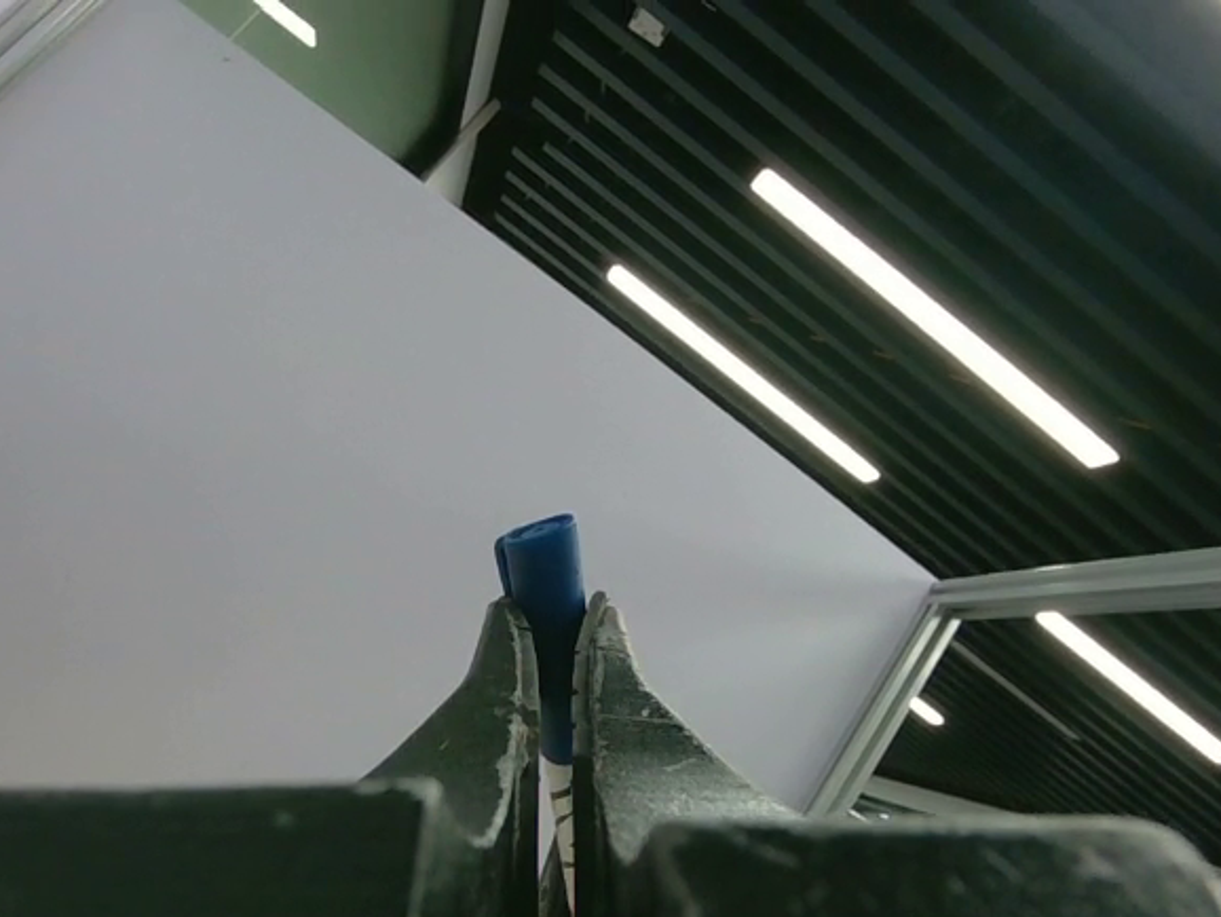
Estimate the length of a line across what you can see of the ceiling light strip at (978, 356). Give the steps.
Actual span ≈ 115.4 cm
Edges: (757, 175), (1108, 463)
Span in pixels = √((1108 − 757)² + (463 − 175)²) = 454 px
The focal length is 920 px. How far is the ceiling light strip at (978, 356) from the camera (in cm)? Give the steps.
Distance = focal length × actual span ÷ span in pixels = 920 × 115.4 ÷ 454 = 233.9 cm
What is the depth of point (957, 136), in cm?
196.2
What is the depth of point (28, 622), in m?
0.763
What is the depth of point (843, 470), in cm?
329.9
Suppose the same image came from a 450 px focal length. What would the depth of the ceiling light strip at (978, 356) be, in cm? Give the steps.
Distance = focal length × actual span ÷ span in pixels = 450 × 115.4 ÷ 454 = 114.4 cm
